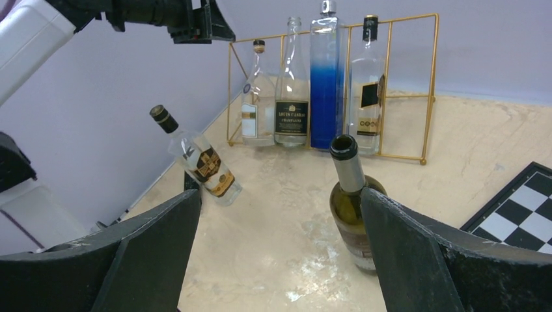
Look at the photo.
Q: Tell me how far into the scene the rack sits, measured from the camera. Give it in m. A rough figure will do. Format: JSON
A: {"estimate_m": 0.56}
Q: The black label at 292,110: how wide? Give it in m. A rough figure will do. Format: JSON
A: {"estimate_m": 0.07}
